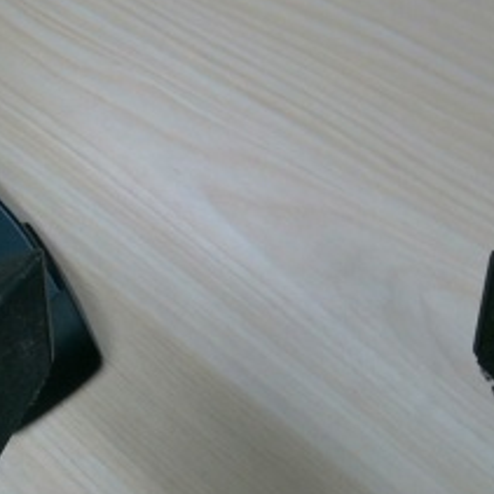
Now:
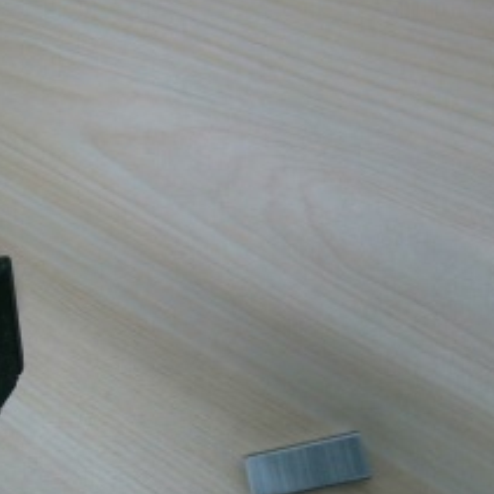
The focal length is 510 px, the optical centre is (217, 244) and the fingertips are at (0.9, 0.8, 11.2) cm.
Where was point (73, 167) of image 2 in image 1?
[186, 219]
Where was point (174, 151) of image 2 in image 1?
[293, 225]
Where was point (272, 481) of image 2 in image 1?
out of view
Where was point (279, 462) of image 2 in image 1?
out of view
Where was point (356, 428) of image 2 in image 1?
out of view
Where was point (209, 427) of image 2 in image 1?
out of view
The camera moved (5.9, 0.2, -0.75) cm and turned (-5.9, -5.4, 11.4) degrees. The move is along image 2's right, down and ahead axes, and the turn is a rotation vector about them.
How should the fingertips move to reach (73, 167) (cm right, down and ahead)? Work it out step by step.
Match in image 1: (186, 219)
Lens distortion: small
Corrected for the turn = (186, 219) rotated by (5.9, 5.4, -11.4) degrees = (224, 168)
Disparity in x = 224 - 73 = 151 px
Pixels from centre = 224 - 217 = 7 px
Depth = (focal length · move right - pixels from centre · move ahead) / disparity = (510 · 5.9 - 7 · (-0.75)) / 151 = (3009 - (-5.25)) / 151 = 3014.25 / 151 = 20.0 cm
Right of the camera = (x - centre x) · depth / focal length = (73 - 217) · 20.0 / 510 = -5.6 cm
Down from the camera = (y - centre y) · depth / focal length = (167 - 244) · 20.0 / 510 = -3.0 cm
From the fingertips = (right, down, depth) - fingertips = (-5.6, -3.0, 20.0) - (0.9, 0.8, 11.2) = (-6.5, -3.8, 8.8) cm
Is that point where the fingertips would close? no
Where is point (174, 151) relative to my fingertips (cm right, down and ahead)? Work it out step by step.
Match in image 1: (293, 225)
Lens distortion: small
Corrected for the turn = (293, 225) rotated by (5.9, 5.4, -11.4) degrees = (333, 151)
Disparity in x = 333 - 174 = 159 px
Pixels from centre = 333 - 217 = 116 px
Depth = (focal length · move right - pixels from centre · move ahead) / disparity = (510 · 5.9 - 116 · (-0.75)) / 159 = (3009 - (-87)) / 159 = 3096 / 159 = 19.5 cm
Right of the camera = (x - centre x) · depth / focal length = (174 - 217) · 19.5 / 510 = -1.6 cm
Down from the camera = (y - centre y) · depth / focal length = (151 - 244) · 19.5 / 510 = -3.6 cm
From the fingertips = (right, down, depth) - fingertips = (-1.6, -3.6, 19.5) - (0.9, 0.8, 11.2) = (-2.5, -4.4, 8.3) cm
Is that point where the fingertips would close? no
